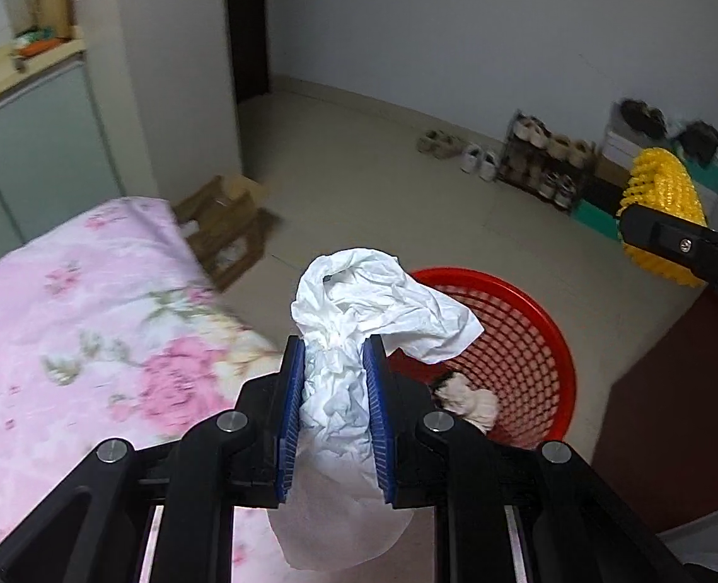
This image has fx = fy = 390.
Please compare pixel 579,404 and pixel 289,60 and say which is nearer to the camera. Depth-wise, of pixel 579,404 and pixel 289,60, the nearer is pixel 579,404.
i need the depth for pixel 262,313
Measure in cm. The distance between the lens and pixel 262,313 is 113.0 centimeters.
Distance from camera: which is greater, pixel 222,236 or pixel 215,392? Of pixel 222,236 and pixel 215,392, the more distant from the viewpoint is pixel 222,236.
